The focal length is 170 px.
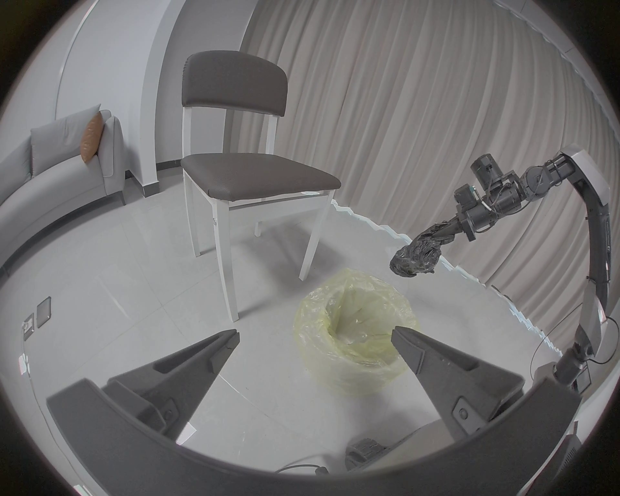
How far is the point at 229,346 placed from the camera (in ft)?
0.268

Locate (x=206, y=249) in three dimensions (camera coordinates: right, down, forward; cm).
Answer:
(-50.5, -0.1, 72.6)

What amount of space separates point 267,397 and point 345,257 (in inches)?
30.14

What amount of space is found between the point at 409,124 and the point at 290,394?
1715 millimetres

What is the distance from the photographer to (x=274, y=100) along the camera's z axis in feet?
1.615

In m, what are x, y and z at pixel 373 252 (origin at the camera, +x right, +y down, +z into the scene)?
(0.417, 0.020, 1.082)

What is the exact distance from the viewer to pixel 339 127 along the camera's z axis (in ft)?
4.198

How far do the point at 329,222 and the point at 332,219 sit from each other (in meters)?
0.071

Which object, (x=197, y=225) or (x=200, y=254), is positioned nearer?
(x=200, y=254)

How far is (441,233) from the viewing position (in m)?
0.311

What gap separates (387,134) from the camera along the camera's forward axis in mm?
1080

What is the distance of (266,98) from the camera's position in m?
0.466

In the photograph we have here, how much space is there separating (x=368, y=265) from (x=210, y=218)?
0.998m

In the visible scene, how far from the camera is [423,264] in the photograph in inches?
13.80

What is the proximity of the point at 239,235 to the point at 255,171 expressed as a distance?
1.929 feet

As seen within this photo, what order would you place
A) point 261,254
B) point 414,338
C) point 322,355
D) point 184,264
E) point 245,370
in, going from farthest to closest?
point 261,254
point 184,264
point 245,370
point 322,355
point 414,338

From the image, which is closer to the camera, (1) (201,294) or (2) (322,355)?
(2) (322,355)

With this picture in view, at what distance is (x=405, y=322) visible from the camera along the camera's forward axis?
368 millimetres

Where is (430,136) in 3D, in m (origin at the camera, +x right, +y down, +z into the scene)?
(0.922, -0.879, 0.972)

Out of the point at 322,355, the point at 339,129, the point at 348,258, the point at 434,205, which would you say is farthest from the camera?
the point at 339,129

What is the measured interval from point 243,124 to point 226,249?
211.1cm

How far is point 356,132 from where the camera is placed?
1.232 m

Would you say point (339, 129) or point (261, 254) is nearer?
point (261, 254)
